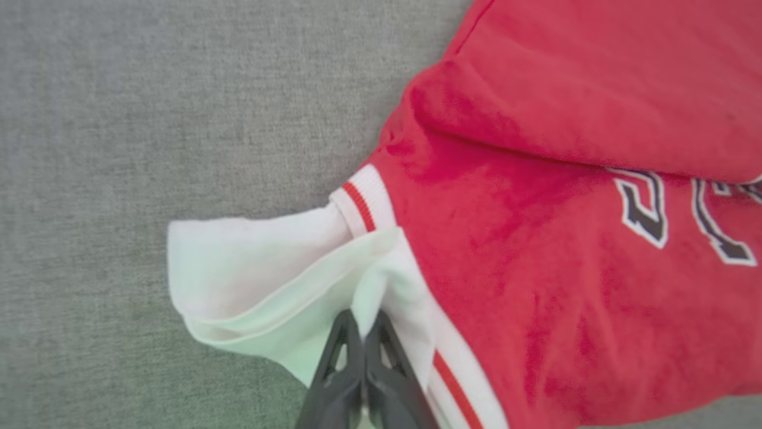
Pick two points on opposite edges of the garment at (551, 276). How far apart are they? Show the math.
Physical size ~ 15.7 cm
Opposite edges: (457, 34), (608, 423)
Size in the image = sqrt((608 - 457)**2 + (423 - 34)**2) = 417 px
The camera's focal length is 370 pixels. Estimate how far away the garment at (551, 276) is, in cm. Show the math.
Depth = focal length * physical size / size in the image = 370 * 15.7 / 417 = 13.9 cm
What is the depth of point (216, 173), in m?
0.128
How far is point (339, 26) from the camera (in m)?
0.146
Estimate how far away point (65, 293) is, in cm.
11.4
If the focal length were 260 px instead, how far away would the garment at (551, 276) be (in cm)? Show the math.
Depth = focal length * physical size / size in the image = 260 * 15.7 / 417 = 9.8 cm
